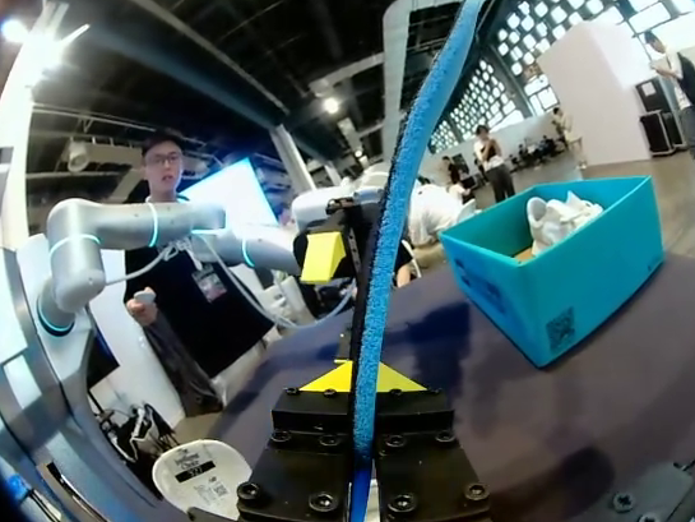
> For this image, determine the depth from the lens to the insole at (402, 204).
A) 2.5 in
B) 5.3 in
A
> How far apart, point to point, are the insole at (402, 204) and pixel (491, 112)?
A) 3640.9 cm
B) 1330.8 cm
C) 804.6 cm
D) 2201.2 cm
C
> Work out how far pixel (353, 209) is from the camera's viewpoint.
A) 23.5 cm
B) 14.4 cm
A
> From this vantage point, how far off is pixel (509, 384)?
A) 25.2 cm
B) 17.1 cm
A
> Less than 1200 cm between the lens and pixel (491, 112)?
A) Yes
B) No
A
